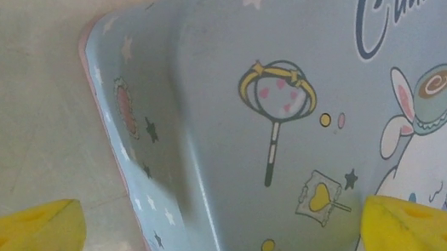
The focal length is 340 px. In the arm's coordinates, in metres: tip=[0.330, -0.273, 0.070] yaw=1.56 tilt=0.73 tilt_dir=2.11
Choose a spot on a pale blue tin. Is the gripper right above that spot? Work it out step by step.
Pale blue tin: pixel (232, 29)
Going straight down, the gripper lands at: (221, 215)
Offset right in the image ≈ -0.014 m (measured parallel to the ground, though from here the point appears right of the landing spot)
Offset up in the image ≈ 0.049 m
Image right, in the arm's axes = (cos(yaw), sin(yaw)) = (cos(1.56), sin(1.56)) = (0.011, 1.000)
Image up, in the arm's axes = (-sin(yaw), cos(yaw)) = (-1.000, 0.011)
Move = offset right × image right + offset up × image up = -0.014 × (0.011, 1.000) + 0.049 × (-1.000, 0.011) = (-0.049, -0.013) m
New position = tip + move = (0.330, -0.273) + (-0.049, -0.013) = (0.281, -0.286) m
Length of the move = √((-0.049)² + (-0.013)²) = 0.051 m
Lined up (within 0.02 m)? 0.051 ≥ 0.02, so no
